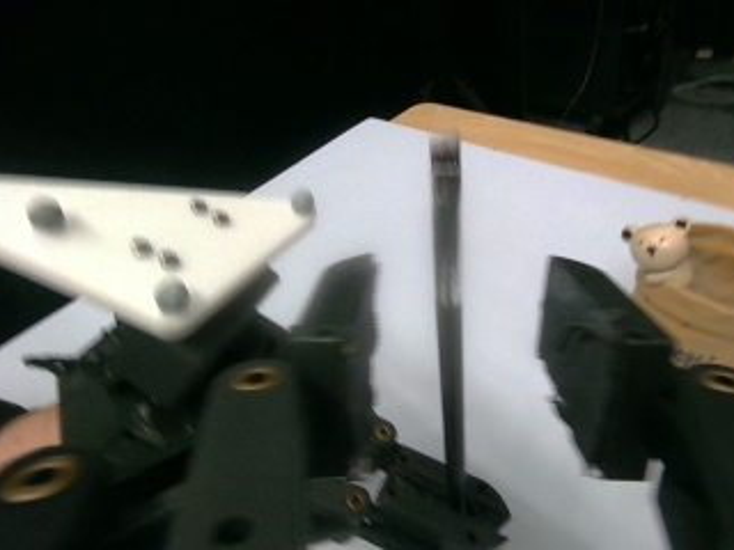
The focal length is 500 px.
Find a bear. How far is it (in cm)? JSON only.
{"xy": [659, 239], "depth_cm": 25.3}
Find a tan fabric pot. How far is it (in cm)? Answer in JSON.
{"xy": [723, 315], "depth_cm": 24.4}
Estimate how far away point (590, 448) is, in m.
0.081
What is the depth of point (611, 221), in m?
0.421
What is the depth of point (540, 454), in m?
0.285
